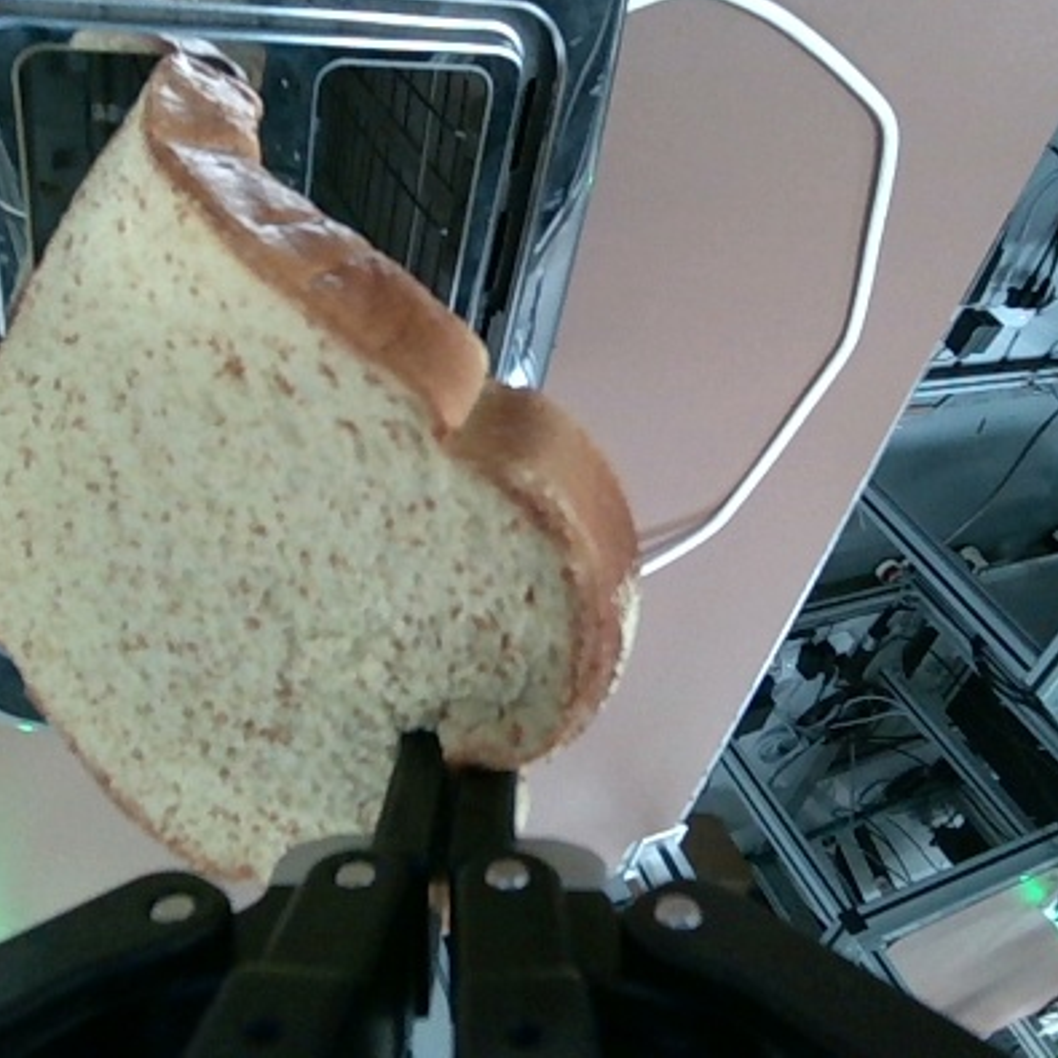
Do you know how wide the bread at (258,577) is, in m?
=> 0.11 meters
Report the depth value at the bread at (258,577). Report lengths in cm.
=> 15 centimeters
